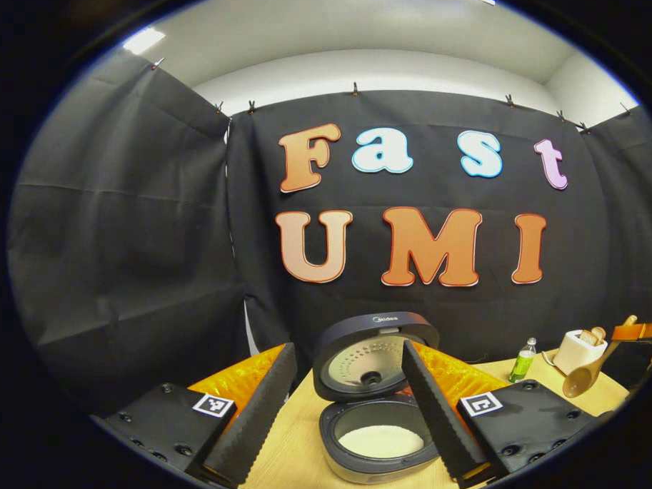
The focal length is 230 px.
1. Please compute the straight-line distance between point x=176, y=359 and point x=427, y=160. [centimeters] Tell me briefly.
A string stretched from point x=176, y=359 to point x=427, y=160 would measure 117 cm.
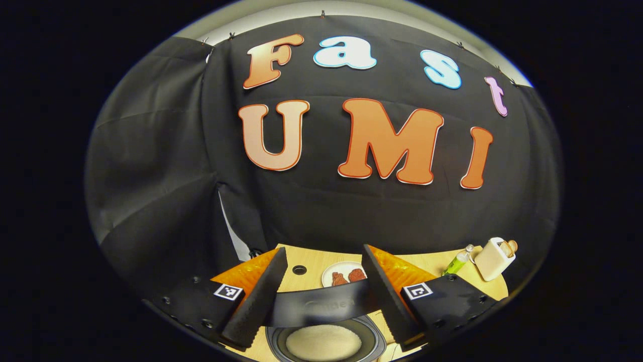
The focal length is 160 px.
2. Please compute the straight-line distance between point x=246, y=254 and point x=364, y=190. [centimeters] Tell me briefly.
A string stretched from point x=246, y=254 to point x=364, y=190 would measure 96 cm.
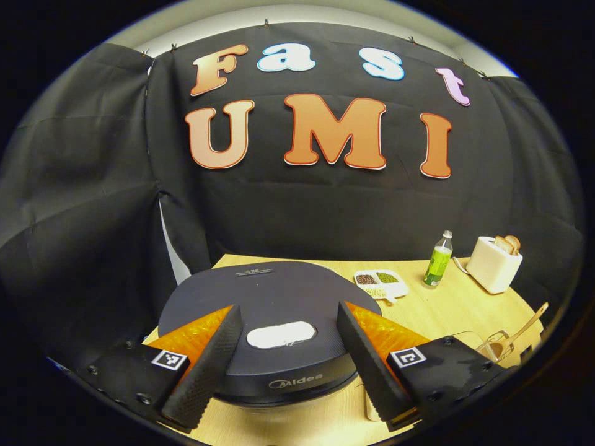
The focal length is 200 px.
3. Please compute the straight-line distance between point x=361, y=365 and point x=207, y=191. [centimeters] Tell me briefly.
A string stretched from point x=361, y=365 to point x=207, y=191 would measure 83 cm.
